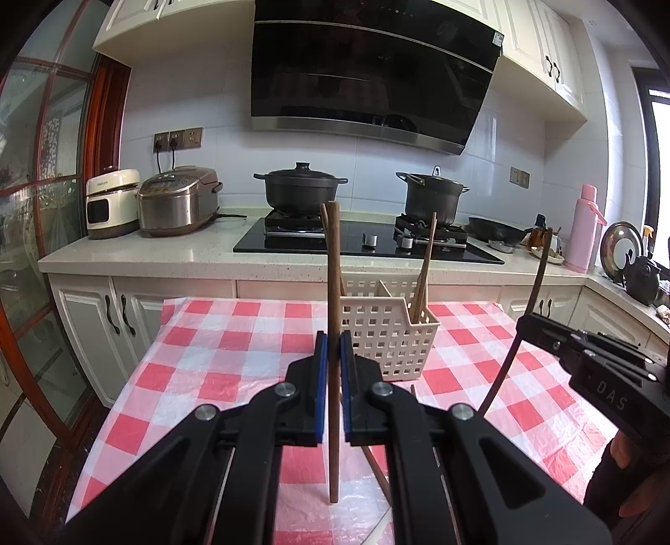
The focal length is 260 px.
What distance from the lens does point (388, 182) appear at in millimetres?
1088

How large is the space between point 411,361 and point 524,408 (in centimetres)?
21.8

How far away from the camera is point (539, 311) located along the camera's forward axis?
743 millimetres

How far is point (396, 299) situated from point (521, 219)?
4.750 feet

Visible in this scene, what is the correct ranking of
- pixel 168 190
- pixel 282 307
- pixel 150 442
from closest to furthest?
pixel 150 442 < pixel 282 307 < pixel 168 190

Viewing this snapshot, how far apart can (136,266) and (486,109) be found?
1611mm

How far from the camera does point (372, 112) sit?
83.5cm

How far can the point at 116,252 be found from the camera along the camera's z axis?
0.538 m

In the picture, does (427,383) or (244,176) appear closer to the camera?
(427,383)

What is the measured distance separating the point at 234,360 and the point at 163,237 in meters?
0.558

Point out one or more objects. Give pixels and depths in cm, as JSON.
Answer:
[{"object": "brown chopstick", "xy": [334, 268], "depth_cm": 12.1}, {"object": "checked tablecloth", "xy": [235, 348], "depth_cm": 40.9}]

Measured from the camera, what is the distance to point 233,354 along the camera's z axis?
395 mm

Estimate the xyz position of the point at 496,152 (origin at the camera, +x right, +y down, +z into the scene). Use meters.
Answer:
(0.869, -0.658, 1.070)

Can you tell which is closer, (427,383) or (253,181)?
(427,383)

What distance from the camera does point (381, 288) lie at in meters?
0.369

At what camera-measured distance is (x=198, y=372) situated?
0.339 meters

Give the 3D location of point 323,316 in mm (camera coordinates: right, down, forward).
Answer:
(-22, 85, 540)

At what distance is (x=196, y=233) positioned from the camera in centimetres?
73.9
